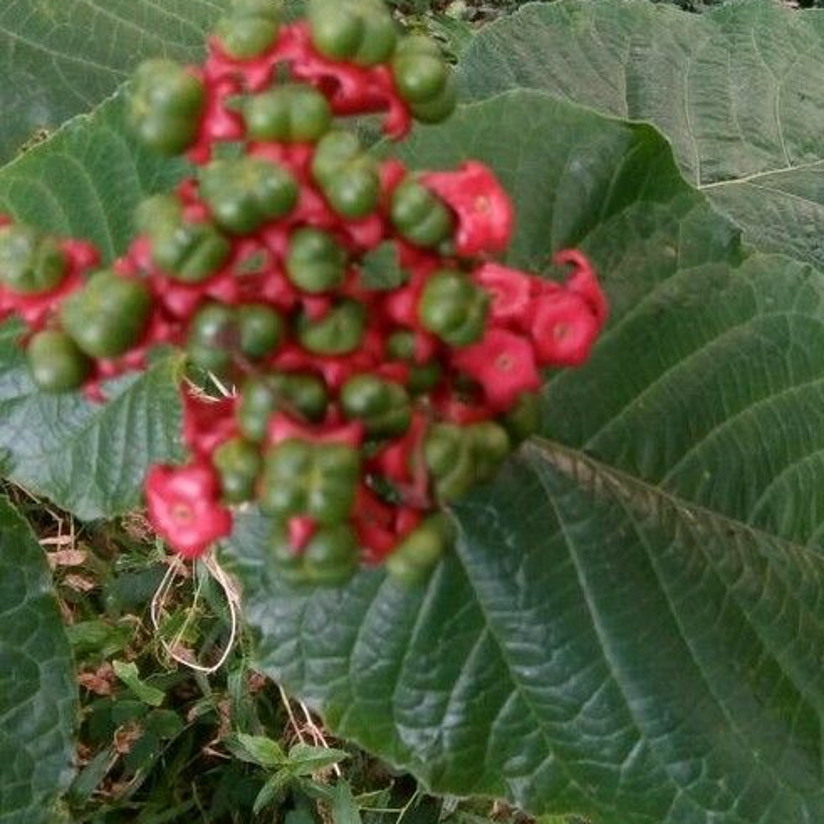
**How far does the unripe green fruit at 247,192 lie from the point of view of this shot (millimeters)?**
225 mm

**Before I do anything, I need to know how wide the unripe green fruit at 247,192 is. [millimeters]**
11 mm

